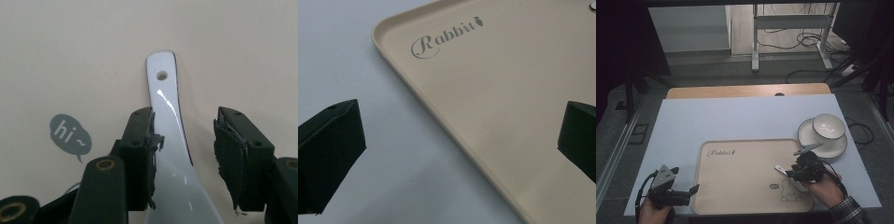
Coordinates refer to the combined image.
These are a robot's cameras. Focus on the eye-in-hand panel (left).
Operator: Let me know whether the white ceramic spoon @ [175, 162] is farther from the camera than 19 centimetres. True or false?
Robot: False
Operator: Looking at this photo, what's the depth of the surface at [249, 96]? Use a full sentence.
Robot: From the viewpoint of this photo, the surface at [249, 96] is 12.8 centimetres away.
Operator: depth from camera for the surface at [215, 179]
Use a full sentence.
Robot: From the lens, the surface at [215, 179] is about 12.0 centimetres away.
Operator: Less than 20 centimetres from the camera: is that where the surface at [228, 221] is? True or false?
Robot: True
Operator: Depth ordering question: the surface at [246, 223] in front of the surface at [81, 74] relative to the camera? True or false?
Robot: True
Operator: What is the distance between the surface at [85, 27] and the surface at [215, 179], measured point to point? Use a full sentence.
Robot: From the surface at [85, 27] to the surface at [215, 179] it is 12.8 centimetres.
Operator: From where the camera stands, is the surface at [85, 27] or the surface at [171, 156] closer? Use a full sentence.
Robot: Checking the surface at [85, 27] against the surface at [171, 156], the one with less depth is the surface at [171, 156].
Operator: In three-dimensional space, how far apart are the surface at [81, 74] and the white ceramic spoon @ [175, 162]? Use a full sentence.
Robot: The distance of the surface at [81, 74] from the white ceramic spoon @ [175, 162] is about 8.9 centimetres.
